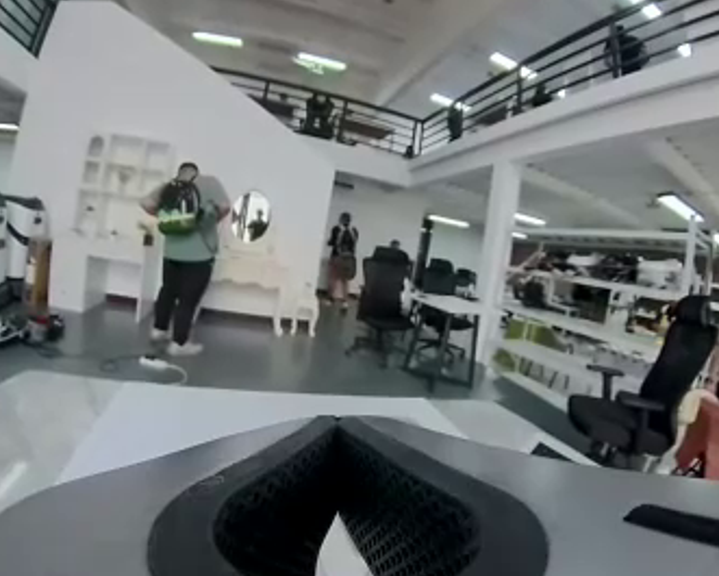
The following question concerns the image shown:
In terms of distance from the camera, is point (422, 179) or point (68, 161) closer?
point (68, 161)

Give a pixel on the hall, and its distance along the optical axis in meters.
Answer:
(185, 259), 2.274 meters

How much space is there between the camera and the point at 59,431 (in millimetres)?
374

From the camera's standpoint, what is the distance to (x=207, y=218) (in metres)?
2.27

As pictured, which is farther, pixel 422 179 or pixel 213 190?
pixel 422 179

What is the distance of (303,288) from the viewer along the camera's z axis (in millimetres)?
3546

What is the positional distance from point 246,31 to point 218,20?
2.163 ft

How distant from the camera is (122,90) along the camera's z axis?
100.97 inches

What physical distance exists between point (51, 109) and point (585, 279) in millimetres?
5431

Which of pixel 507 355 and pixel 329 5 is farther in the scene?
pixel 329 5

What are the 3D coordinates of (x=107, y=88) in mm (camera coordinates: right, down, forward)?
(-2623, -2071, 2496)

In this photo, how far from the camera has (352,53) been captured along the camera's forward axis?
632.1cm

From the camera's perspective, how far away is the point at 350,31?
221.30 inches

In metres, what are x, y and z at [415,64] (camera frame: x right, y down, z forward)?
(1.099, -4.045, 5.191)

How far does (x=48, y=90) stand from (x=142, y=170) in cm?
150.1

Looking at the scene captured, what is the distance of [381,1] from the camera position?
469.5 cm

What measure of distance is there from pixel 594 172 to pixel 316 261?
361.4 centimetres

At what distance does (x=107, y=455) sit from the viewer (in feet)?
1.20
